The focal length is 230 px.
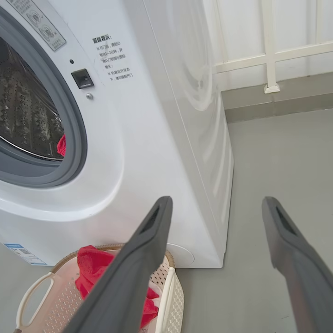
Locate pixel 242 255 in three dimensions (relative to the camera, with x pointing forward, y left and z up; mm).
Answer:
(533, -189, -226)

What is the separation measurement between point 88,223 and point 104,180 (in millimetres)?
130

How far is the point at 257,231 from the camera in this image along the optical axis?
57.1 centimetres

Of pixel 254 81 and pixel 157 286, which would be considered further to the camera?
pixel 254 81

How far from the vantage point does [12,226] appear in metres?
0.605

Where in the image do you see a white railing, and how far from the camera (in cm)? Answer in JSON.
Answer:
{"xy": [329, 43], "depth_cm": 95.0}

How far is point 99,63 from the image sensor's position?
0.933ft

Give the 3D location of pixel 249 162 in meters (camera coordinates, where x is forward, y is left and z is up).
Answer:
(0.828, -0.313, 0.016)

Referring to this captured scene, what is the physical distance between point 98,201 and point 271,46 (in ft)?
3.370

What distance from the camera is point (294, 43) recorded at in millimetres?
1017

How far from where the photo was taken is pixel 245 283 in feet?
1.560

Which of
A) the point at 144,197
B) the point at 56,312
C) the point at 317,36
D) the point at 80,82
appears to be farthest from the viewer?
the point at 317,36

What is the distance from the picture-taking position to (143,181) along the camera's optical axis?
38.3 cm

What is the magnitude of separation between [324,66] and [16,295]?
157.7cm

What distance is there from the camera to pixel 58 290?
0.528 metres

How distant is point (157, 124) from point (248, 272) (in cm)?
40.9

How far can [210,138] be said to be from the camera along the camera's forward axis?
20.50 inches

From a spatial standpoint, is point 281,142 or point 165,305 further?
point 281,142
